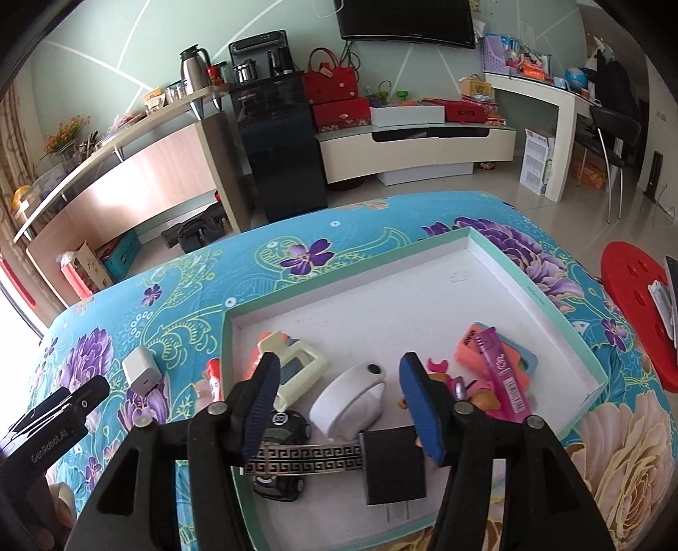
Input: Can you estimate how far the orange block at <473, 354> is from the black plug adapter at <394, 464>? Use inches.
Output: 4.0
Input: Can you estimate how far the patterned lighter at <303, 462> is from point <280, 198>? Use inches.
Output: 48.1
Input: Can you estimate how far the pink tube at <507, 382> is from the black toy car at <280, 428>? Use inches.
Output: 6.5
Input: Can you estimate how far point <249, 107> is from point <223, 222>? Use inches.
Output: 25.7
